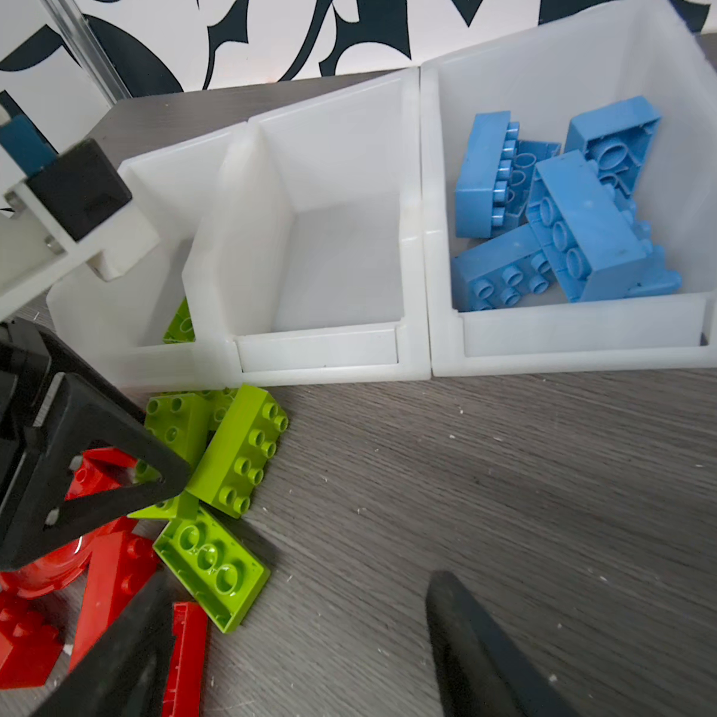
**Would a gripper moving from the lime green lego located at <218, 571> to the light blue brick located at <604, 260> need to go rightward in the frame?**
yes

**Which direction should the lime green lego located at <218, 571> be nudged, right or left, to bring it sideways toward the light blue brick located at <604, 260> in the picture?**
right

